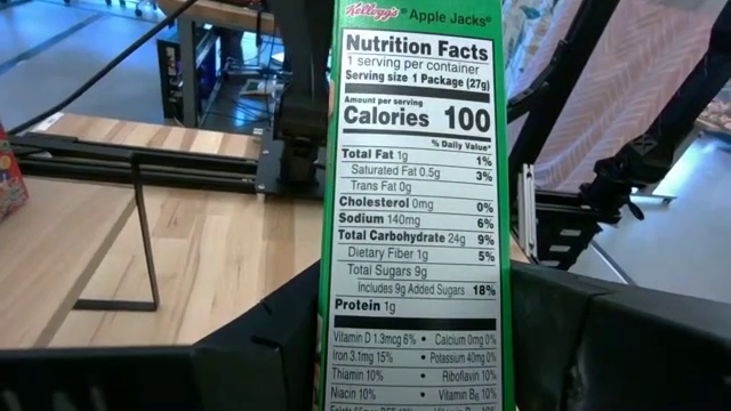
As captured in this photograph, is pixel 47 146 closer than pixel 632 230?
Yes

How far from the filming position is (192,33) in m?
1.676

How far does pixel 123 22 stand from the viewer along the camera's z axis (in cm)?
368.4

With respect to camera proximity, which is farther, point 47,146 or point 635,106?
point 635,106

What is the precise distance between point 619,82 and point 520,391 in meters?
3.266

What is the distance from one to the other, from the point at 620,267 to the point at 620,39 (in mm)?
1631

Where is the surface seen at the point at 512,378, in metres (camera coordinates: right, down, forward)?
(0.031, 0.036, 0.079)

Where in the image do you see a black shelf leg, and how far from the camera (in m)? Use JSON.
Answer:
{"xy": [144, 228], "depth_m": 0.313}

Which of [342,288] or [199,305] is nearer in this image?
[342,288]

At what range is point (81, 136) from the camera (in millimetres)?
578

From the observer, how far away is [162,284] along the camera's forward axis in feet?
1.325

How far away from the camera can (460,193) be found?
0.274 feet

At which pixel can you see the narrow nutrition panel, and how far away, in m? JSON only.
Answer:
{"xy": [417, 274], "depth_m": 0.079}

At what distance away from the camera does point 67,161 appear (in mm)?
512

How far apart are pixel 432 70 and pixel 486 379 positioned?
7.1 centimetres

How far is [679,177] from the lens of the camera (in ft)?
10.351

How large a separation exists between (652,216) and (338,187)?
364.6cm

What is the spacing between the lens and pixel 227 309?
0.397 metres

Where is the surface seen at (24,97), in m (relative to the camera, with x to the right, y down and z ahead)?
(-2.010, -0.651, 2.135)
